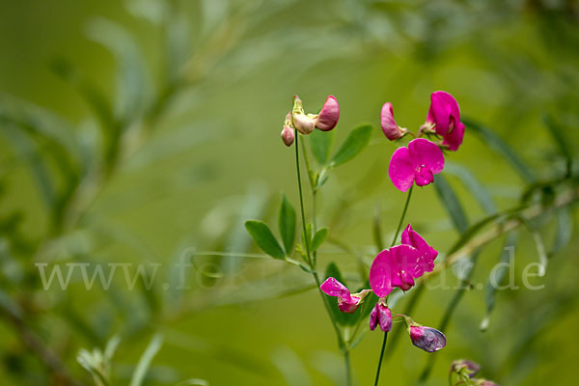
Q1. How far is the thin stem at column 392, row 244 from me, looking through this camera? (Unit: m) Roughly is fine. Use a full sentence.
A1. Along the camera's viewing axis, the thin stem at column 392, row 244 is 0.23 m out.

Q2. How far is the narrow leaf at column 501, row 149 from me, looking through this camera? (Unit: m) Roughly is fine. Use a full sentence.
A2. Along the camera's viewing axis, the narrow leaf at column 501, row 149 is 0.30 m out.

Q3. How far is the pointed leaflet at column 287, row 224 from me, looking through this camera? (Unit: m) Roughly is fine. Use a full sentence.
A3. Along the camera's viewing axis, the pointed leaflet at column 287, row 224 is 0.24 m out.

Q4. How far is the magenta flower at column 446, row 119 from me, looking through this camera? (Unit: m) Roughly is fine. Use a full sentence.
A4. Along the camera's viewing axis, the magenta flower at column 446, row 119 is 0.24 m out.

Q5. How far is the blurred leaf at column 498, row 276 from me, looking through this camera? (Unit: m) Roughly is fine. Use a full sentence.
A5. Along the camera's viewing axis, the blurred leaf at column 498, row 276 is 0.27 m out.

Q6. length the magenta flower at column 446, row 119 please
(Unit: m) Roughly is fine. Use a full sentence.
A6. At its longest, the magenta flower at column 446, row 119 measures roughly 0.02 m.

